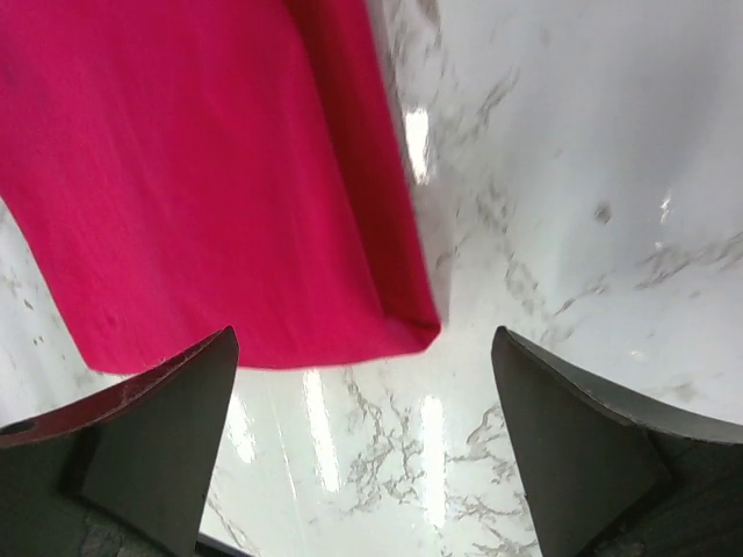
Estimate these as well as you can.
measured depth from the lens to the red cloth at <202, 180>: 21.3 centimetres
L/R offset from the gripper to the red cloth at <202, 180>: left: 7.6 centimetres
